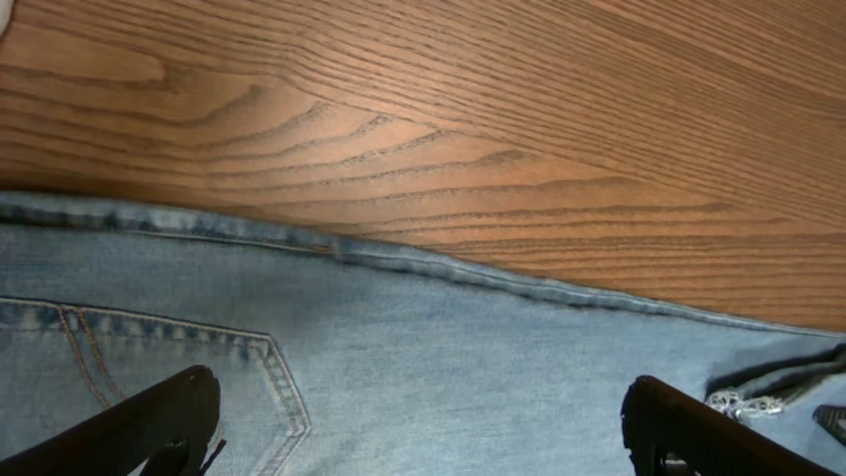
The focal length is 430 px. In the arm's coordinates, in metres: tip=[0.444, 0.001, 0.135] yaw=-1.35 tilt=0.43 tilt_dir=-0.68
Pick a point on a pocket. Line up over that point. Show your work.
Pocket: at (83, 355)
Where the gripper would land: (331, 253)
Offset right in the picture ~ -0.115 m
Offset up in the picture ~ -0.040 m
Picture right, in the arm's axes = (cos(yaw), sin(yaw)) = (cos(-1.35), sin(-1.35)) = (0.219, -0.976)
Picture up, in the arm's axes = (-sin(yaw), cos(yaw)) = (0.976, 0.219)
Move = offset right * picture right + offset up * picture up = -0.115 * (0.219, -0.976) + (-0.040) * (0.976, 0.219) = (-0.064, 0.103) m
New position = tip + move = (0.444, 0.001) + (-0.064, 0.103) = (0.380, 0.104) m
Length of the move = sqrt((-0.064)**2 + 0.103**2) = 0.121 m
Lined up to begin with (within 0.02 m)? 0.121 >= 0.02, so no
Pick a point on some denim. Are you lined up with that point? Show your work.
Denim: at (406, 361)
Where the gripper would land: (331, 253)
Offset right in the picture ~ 0.042 m
Offset up in the picture ~ -0.069 m
Picture right, in the arm's axes = (cos(yaw), sin(yaw)) = (cos(-1.35), sin(-1.35)) = (0.219, -0.976)
Picture up, in the arm's axes = (-sin(yaw), cos(yaw)) = (0.976, 0.219)
Move = offset right * picture right + offset up * picture up = 0.042 * (0.219, -0.976) + (-0.069) * (0.976, 0.219) = (-0.058, -0.056) m
New position = tip + move = (0.444, 0.001) + (-0.058, -0.056) = (0.386, -0.055) m
Length of the move = sqrt((-0.058)**2 + (-0.056)**2) = 0.081 m
Lined up (within 0.02 m)? 0.081 >= 0.02, so no
